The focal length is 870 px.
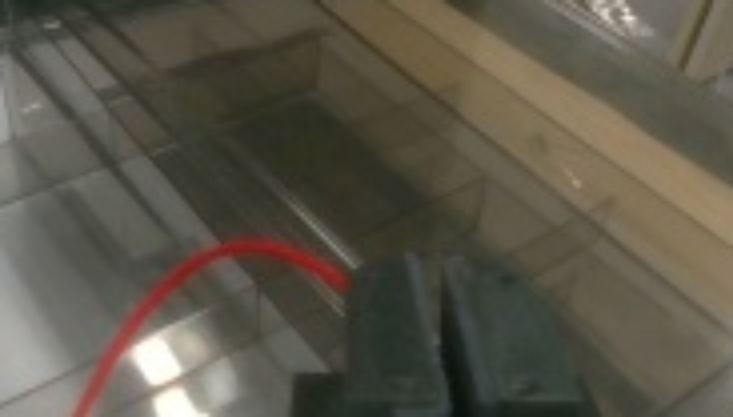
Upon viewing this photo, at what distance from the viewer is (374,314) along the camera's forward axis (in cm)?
9.2

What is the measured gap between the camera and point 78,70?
247 millimetres

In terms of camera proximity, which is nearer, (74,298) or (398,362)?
(398,362)

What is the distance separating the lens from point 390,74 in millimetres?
327

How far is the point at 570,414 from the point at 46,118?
0.783 ft

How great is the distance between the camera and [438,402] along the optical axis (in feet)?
0.25

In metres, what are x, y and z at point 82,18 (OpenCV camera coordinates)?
(-0.078, -0.052, 0.240)

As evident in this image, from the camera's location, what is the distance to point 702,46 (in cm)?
162.2

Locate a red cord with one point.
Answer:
[110, 354]

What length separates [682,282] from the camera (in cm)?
25.4

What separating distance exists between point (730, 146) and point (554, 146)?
0.193ft

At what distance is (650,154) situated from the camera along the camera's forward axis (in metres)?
0.26

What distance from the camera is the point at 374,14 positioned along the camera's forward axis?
327 mm

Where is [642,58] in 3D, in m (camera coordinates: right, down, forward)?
(0.078, -0.042, 0.251)

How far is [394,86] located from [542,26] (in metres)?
0.07
